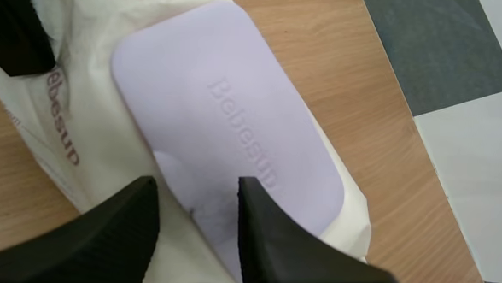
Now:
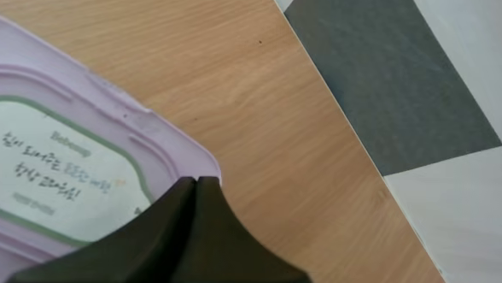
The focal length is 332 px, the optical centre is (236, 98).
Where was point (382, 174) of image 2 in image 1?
[412, 114]
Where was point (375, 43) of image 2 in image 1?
[429, 3]
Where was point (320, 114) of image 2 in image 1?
[372, 58]
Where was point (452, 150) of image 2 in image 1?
[476, 91]
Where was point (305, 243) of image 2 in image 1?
[351, 142]
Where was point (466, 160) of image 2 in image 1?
[486, 99]
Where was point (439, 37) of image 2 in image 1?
out of view
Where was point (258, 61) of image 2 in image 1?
[331, 6]
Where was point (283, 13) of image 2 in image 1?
out of view
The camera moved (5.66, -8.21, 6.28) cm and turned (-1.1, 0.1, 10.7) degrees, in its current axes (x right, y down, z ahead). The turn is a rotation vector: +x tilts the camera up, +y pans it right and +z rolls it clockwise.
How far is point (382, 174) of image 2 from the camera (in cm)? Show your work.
Same point in image 1: (412, 114)
Lens distortion: small
Without the rotation = (412, 114) rotated by (1.1, -0.1, -10.7) degrees = (411, 75)
Shift in y = 75 - 174 = -99 px
Pixels from centre = 75 - 98 = -23 px
Depth = (focal length * move down - pixels from centre * move ahead) / shift = (332 * (-8.21) - (-23) * 6.28) / (-99) = (-2725.72 - (-144.44)) / (-99) = -2581.28 / (-99) = 26.1 cm
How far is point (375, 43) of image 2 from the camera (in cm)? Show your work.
Same point in image 1: (429, 3)
Lens distortion: small
Without the rotation = (429, 3) rotated by (1.1, -0.1, -10.7) degrees = (408, -38)
Shift in y = -38 - 43 = -81 px
Pixels from centre = -38 - 98 = -136 px
Depth = (focal length * move down - pixels from centre * move ahead) / shift = (332 * (-8.21) - (-136) * 6.28) / (-81) = (-2725.72 - (-854.08)) / (-81) = -1871.64 / (-81) = 23.1 cm
